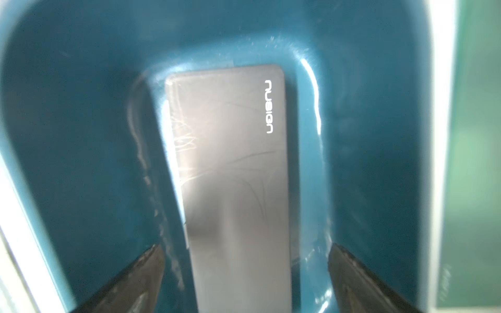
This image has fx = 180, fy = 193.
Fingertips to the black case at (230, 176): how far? roughly 4.2 cm
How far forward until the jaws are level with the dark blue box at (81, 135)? roughly 2.3 cm
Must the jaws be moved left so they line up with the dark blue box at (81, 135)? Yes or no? yes
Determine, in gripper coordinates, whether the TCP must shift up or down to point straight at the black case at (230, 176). up
